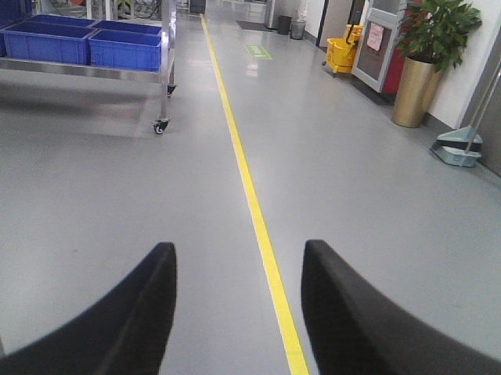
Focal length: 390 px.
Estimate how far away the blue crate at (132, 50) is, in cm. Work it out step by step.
Actual size ≈ 41.6 cm
Opposite edges: (90, 46), (161, 54)
Apparent size = √((161 − 90)² + (54 − 46)²) = 71 px
Distance from the camera = focal length × actual size / apparent size = 390 × 41.6 / 71 = 228.5 cm
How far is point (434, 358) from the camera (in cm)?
6.3
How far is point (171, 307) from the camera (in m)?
0.11
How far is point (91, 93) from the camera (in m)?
3.00
